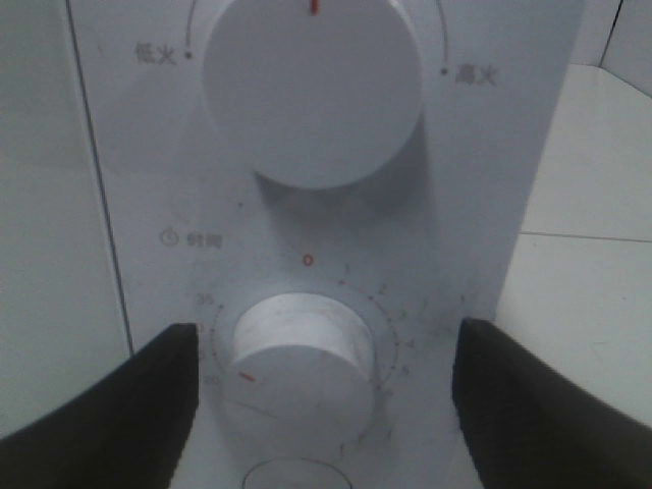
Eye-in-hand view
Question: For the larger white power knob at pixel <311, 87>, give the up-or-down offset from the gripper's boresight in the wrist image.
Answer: up 64 mm

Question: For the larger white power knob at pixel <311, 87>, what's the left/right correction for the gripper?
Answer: left 3 mm

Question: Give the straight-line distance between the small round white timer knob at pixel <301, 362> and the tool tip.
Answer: 9 mm

